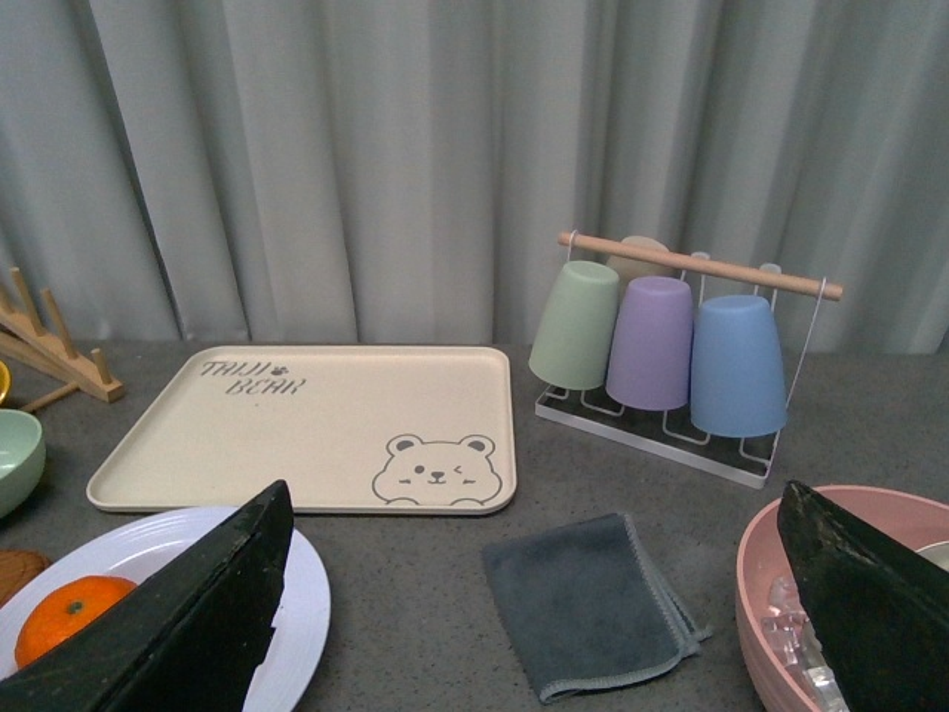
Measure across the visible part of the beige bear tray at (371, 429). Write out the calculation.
Physical size ≈ 38.7 cm
Edge pixels: (133, 427), (512, 431)
Size in the image = √((512 − 133)² + (431 − 427)²) = 379 px
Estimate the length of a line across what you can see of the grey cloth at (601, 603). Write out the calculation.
Physical size ≈ 12.4 cm
Edge pixels: (506, 628), (668, 587)
Size in the image = √((668 − 506)² + (628 − 587)²) = 167 px
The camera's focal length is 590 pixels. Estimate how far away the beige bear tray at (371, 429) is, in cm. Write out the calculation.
Depth = focal length × physical size / size in the image = 590 × 38.7 / 379 = 60.2 cm
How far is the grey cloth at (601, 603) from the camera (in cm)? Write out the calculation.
Depth = focal length × physical size / size in the image = 590 × 12.4 / 167 = 43.8 cm
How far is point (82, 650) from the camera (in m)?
0.06
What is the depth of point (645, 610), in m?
0.41
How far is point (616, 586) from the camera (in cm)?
43.0
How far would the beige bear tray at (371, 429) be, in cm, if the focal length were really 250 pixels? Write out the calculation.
Depth = focal length × physical size / size in the image = 250 × 38.7 / 379 = 25.5 cm
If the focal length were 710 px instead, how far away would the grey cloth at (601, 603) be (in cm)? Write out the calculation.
Depth = focal length × physical size / size in the image = 710 × 12.4 / 167 = 52.7 cm
